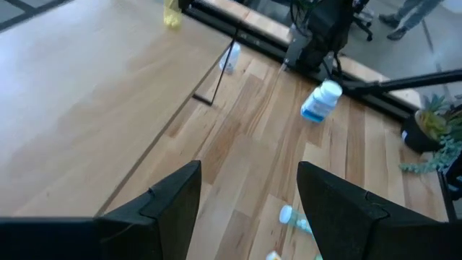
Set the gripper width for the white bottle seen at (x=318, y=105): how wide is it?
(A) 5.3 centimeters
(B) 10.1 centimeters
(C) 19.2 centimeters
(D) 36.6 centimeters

A

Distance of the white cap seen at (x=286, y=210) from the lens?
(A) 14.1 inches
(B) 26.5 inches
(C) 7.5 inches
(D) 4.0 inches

A

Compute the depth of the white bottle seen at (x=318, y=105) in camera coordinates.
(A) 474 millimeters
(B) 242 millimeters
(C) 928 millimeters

A

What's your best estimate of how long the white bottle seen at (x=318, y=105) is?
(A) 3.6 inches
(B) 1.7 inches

A

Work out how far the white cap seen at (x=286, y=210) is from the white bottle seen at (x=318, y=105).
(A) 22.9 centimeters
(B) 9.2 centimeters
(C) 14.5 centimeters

A

